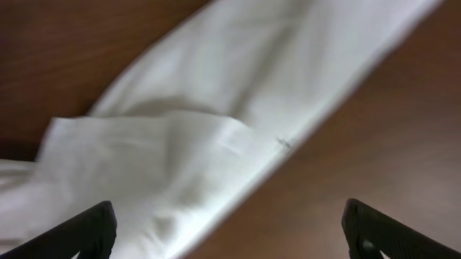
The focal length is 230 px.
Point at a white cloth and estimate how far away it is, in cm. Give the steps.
Position in the image: (226, 93)
Opposite edges: (160, 42), (263, 177)
Size in pixels = √((263 - 160)² + (177 - 42)²) = 170 px
True size ≈ 14.1 cm
Depth = focal length · true size / size in pixels = 230 · 14.1 / 170 = 19.1 cm
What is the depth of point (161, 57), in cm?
19.2
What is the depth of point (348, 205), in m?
0.093
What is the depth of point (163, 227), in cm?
17.7
